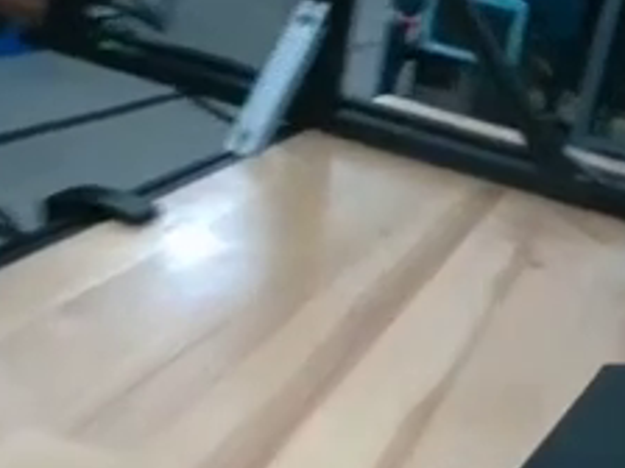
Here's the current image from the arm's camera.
Please compare pixel <124, 321> and pixel <59, 201> and say which is nearer to the camera. -> pixel <124, 321>
Please compare pixel <553, 188> and pixel <252, 335> and say which is nearer to the camera. -> pixel <252, 335>
How far is pixel <59, 201> located from pixel <124, 321>? -> about 0.114 m
How far would I have to move to get from pixel <439, 408> to pixel <339, 430> in a straight line? -> about 0.048 m
Could you estimate how far pixel <339, 430> is from the camera? -> about 0.366 m
Between pixel <553, 188> and pixel <252, 335>, what's the distance? -> about 0.299 m
Estimate how far from the lens pixel <514, 377> is. -> about 0.416 m
0.3 m: is pixel <439, 408> farther than that from the camera? Yes or no? -> yes
